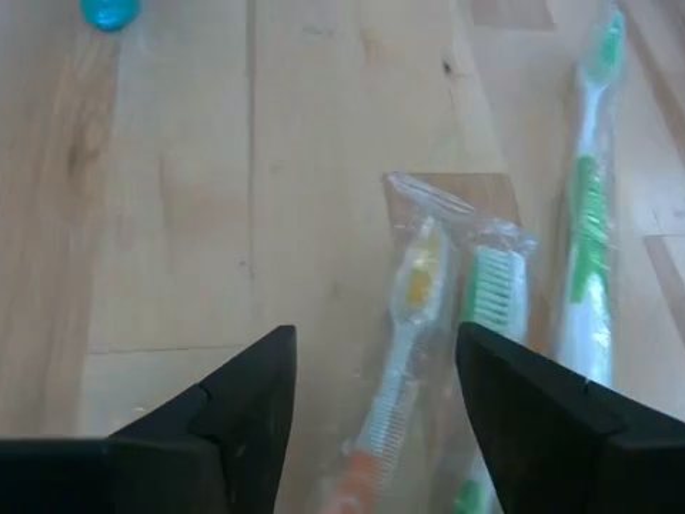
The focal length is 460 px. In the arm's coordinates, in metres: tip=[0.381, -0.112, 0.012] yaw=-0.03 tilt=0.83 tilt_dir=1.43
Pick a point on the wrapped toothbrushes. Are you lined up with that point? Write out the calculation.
Wrapped toothbrushes: pixel (411, 343)
Spot straight below the gripper: (366, 365)
Gap right in the picture ≈ 0.013 m
Gap up in the picture ≈ 0.007 m
Picture right, in the arm's axes = (cos(yaw), sin(yaw)) = (cos(-0.03), sin(-0.03)) = (1.000, -0.030)
Picture up, in the arm's axes = (-sin(yaw), cos(yaw)) = (0.030, 1.000)
Move = gap right × picture right + gap up × picture up = 0.013 × (1.000, -0.030) + 0.007 × (0.030, 1.000) = (0.013, 0.007) m
New position = tip + move = (0.381, -0.112) + (0.013, 0.007) = (0.394, -0.105) m
Length of the move = √(0.013² + 0.007²) = 0.015 m
Lined up (within 0.02 m)? 0.015 < 0.02, so yes
